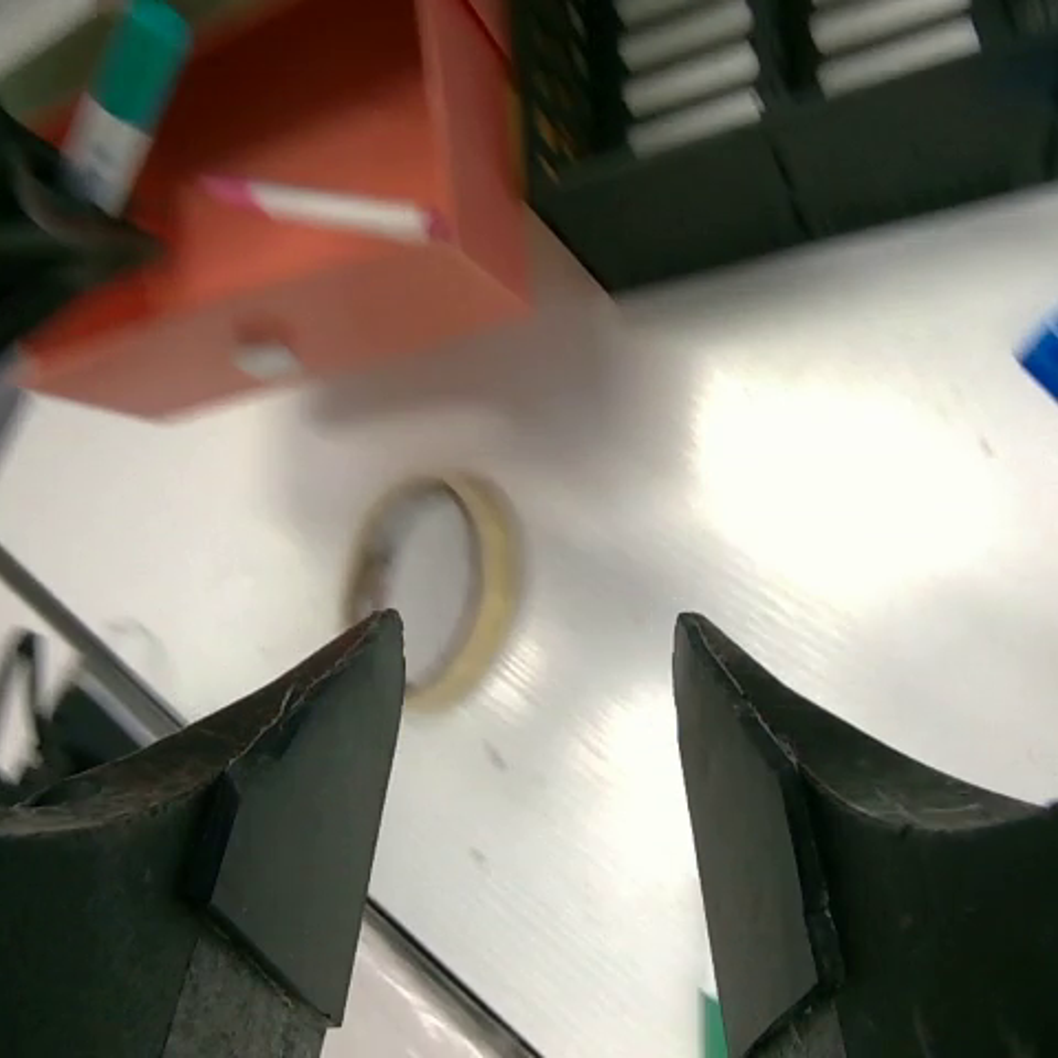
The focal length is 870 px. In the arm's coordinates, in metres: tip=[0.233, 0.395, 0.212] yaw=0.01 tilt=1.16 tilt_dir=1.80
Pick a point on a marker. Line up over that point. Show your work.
Marker: at (117, 111)
Spot straight below the gripper: (784, 683)
Gap right in the image ≈ -0.113 m
Gap up in the image ≈ 0.133 m
Image right, in the arm's axes = (cos(yaw), sin(yaw)) = (cos(0.01), sin(0.01)) = (1.000, 0.010)
Image up, in the arm's axes = (-sin(yaw), cos(yaw)) = (-0.010, 1.000)
Move = gap right × image right + gap up × image up = -0.113 × (1.000, 0.010) + 0.133 × (-0.010, 1.000) = (-0.114, 0.132) m
Target = tip + move = (0.233, 0.395) + (-0.114, 0.132) = (0.119, 0.527) m
Length of the move = √((-0.114)² + 0.132²) = 0.174 m
Lined up already (within 0.02 m)? 0.174 ≥ 0.02, so no
